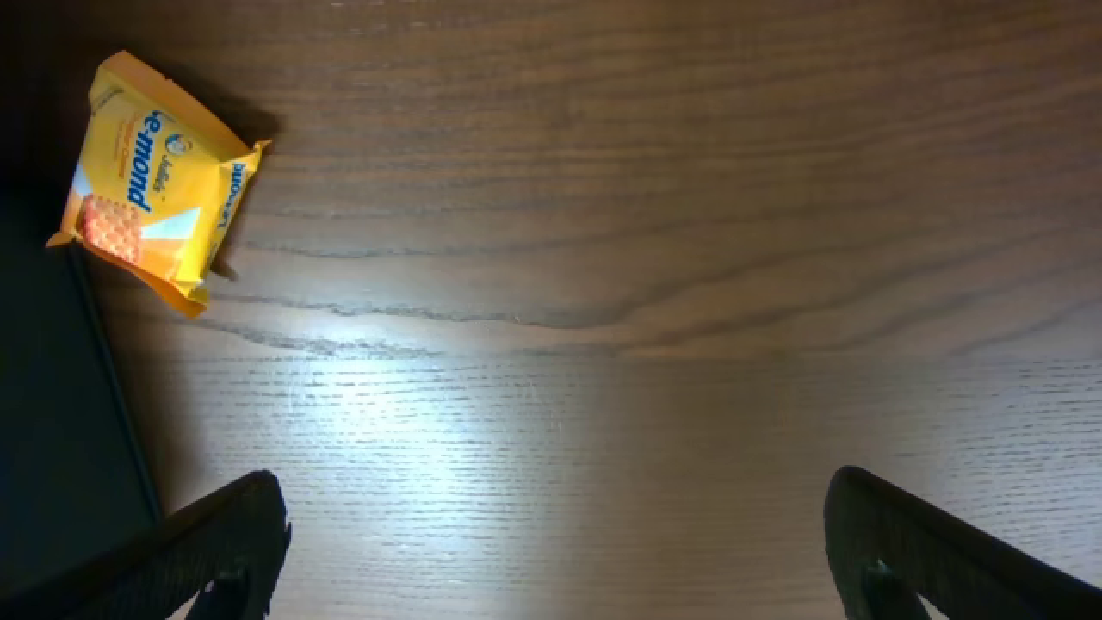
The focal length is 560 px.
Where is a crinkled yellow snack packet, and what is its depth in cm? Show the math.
Location: (166, 166)
Edge pixels: (122, 265), (186, 94)
Size in the image = sqrt((186 - 122)**2 + (265 - 94)**2) = 183 px
Actual size ~ 6.9 cm
Distance from the camera = focal length * actual size / size in the image = 560 * 6.9 / 183 = 21.1 cm
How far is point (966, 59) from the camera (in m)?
0.20
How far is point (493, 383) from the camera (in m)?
0.25
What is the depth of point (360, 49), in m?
0.20
